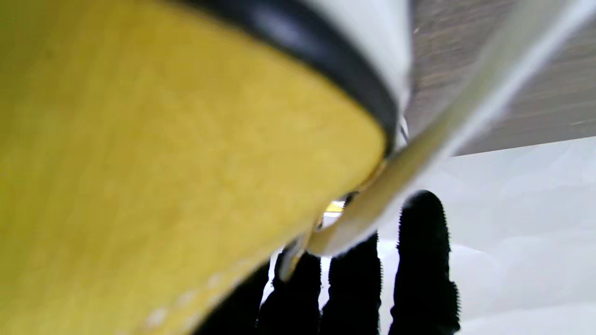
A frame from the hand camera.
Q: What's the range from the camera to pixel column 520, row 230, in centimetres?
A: 24.8
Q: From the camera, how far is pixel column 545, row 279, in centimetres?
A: 23.8
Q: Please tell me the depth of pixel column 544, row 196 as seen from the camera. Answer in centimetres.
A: 24.7
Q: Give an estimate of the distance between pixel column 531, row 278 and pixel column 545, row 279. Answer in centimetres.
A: 1.1
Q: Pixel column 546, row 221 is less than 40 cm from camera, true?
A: yes
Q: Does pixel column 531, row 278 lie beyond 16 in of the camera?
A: no
